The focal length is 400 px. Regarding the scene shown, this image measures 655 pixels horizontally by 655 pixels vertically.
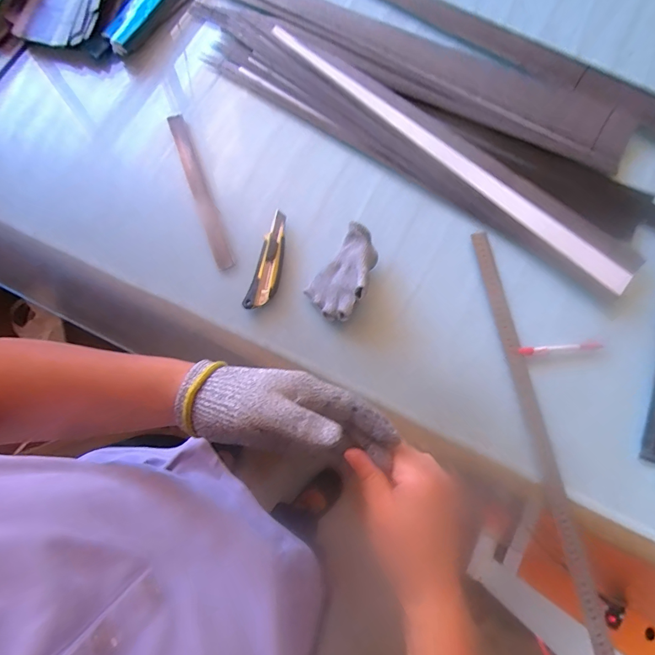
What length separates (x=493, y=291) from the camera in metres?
0.64

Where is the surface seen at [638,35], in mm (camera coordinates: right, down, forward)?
(626, -588, 815)

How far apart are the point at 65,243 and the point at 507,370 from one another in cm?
76.5

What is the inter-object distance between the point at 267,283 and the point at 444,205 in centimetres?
33.9

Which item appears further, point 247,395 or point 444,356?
point 444,356

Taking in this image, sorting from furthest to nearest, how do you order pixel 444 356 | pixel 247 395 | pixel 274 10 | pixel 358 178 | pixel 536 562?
pixel 536 562
pixel 274 10
pixel 358 178
pixel 444 356
pixel 247 395

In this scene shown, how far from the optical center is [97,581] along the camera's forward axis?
0.709 feet

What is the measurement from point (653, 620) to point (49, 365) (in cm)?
98.4

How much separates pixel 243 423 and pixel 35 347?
0.20m

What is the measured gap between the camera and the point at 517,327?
626mm

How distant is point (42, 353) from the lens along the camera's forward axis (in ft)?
1.07

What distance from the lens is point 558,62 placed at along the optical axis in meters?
0.78

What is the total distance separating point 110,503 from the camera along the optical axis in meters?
0.28

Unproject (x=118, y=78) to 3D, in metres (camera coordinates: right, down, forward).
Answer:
(-0.407, -0.486, 0.778)

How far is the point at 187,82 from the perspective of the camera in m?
0.77

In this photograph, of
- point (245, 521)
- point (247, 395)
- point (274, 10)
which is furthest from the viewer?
point (274, 10)

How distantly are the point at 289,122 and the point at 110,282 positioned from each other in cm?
41.0

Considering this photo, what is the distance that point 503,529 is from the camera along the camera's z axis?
1.15 meters

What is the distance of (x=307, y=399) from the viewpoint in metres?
0.31

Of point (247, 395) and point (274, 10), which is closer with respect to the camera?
point (247, 395)

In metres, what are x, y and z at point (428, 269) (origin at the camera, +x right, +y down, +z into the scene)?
(0.163, -0.094, 0.652)

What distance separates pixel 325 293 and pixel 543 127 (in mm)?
504
